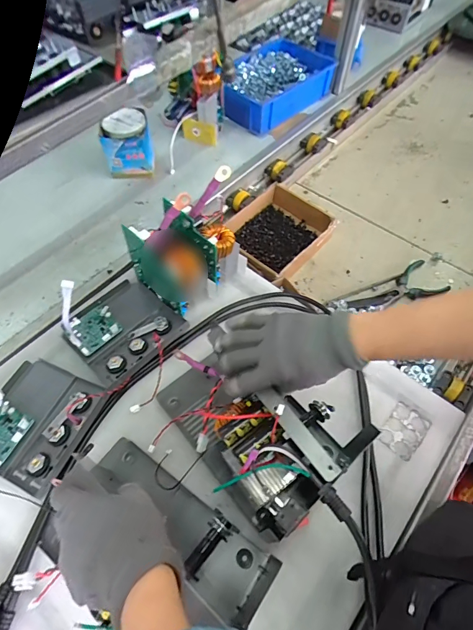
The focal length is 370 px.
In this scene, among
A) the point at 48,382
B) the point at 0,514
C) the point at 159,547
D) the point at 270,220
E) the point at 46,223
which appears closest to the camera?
the point at 159,547

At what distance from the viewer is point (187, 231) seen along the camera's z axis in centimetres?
57.6

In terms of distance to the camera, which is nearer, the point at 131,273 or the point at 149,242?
the point at 149,242

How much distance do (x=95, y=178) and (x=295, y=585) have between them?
799mm

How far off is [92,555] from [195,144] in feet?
2.740

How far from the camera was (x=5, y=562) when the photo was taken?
0.446m

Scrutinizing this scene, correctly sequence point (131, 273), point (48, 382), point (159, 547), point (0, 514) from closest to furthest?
point (159, 547), point (0, 514), point (48, 382), point (131, 273)

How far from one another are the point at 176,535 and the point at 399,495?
291 mm

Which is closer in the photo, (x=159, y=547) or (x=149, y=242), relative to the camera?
(x=159, y=547)

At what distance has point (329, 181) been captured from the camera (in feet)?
2.922

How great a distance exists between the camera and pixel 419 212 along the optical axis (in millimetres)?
861

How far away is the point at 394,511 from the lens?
47.3 centimetres

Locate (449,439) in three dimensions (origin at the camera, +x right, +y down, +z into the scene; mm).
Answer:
(305, 178, 531)

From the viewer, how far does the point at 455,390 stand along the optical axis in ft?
1.948

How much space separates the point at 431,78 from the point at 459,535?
3.627ft

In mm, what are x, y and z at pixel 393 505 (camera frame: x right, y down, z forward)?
(202, 246, 478)

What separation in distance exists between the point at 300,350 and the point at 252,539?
0.260 meters

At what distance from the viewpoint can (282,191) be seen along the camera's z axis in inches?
32.59

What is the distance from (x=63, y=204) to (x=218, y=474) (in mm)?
607

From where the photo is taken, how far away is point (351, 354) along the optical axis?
1.217 feet

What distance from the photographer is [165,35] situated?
0.765 meters

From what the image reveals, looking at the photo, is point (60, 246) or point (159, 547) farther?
point (60, 246)

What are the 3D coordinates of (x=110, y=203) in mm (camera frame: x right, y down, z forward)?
(-267, -235, 783)
